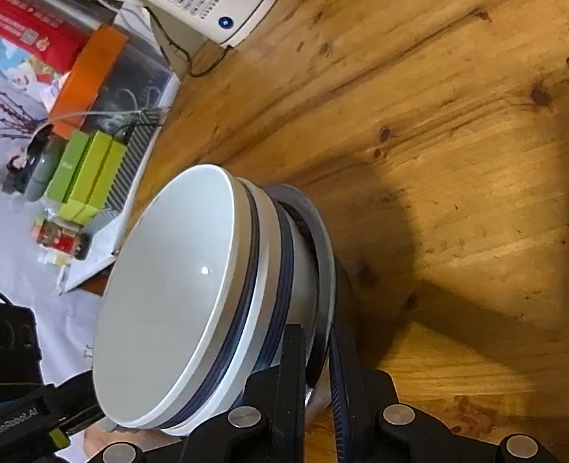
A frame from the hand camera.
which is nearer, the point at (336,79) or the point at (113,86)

point at (336,79)

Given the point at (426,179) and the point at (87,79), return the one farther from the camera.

point at (87,79)

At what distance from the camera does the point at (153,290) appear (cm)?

18.6

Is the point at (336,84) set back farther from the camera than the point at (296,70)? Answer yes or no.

no

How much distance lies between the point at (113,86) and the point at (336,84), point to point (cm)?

69.7

